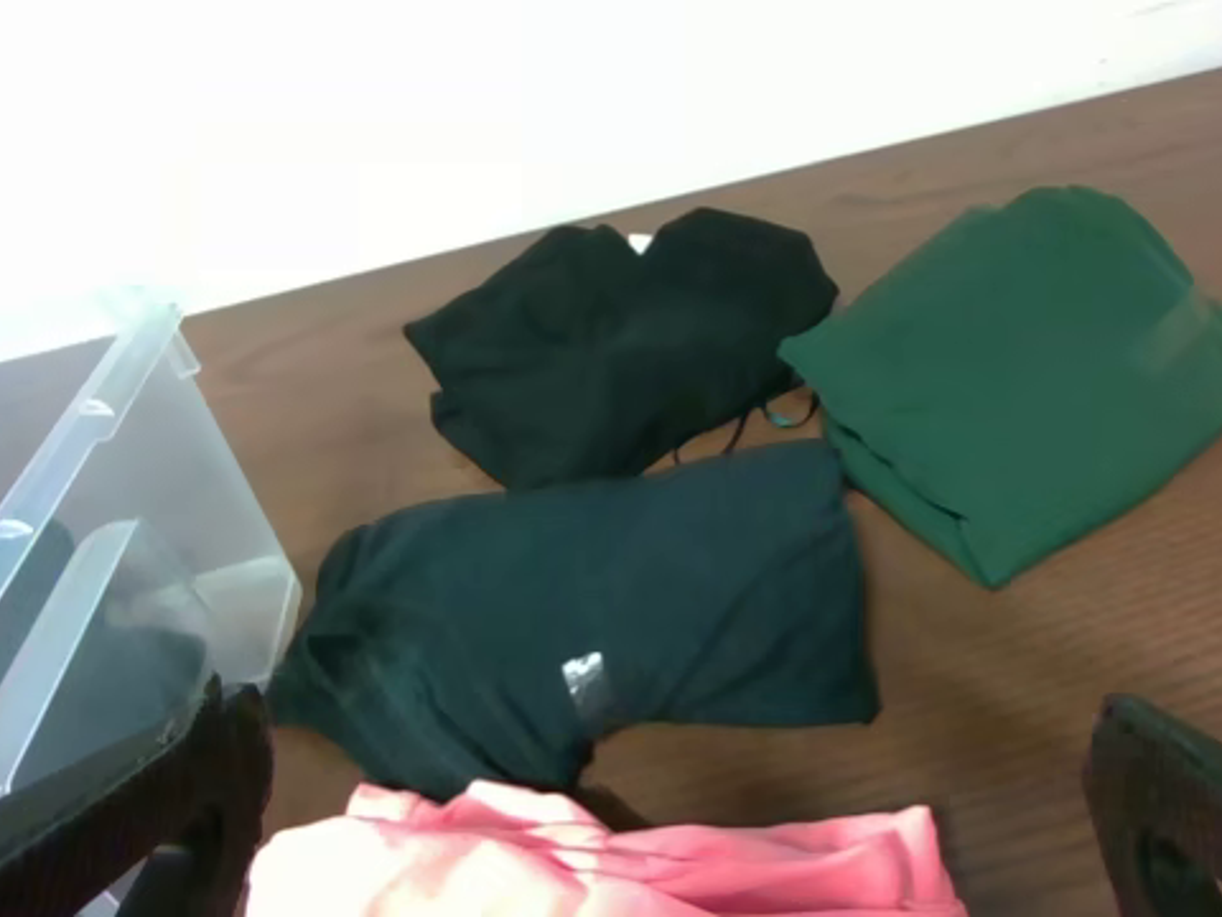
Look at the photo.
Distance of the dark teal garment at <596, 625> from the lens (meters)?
~0.262 m.
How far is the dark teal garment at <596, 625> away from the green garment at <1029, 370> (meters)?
~0.183 m.
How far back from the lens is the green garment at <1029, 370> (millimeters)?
~305 mm.
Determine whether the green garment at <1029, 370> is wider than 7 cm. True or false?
True.
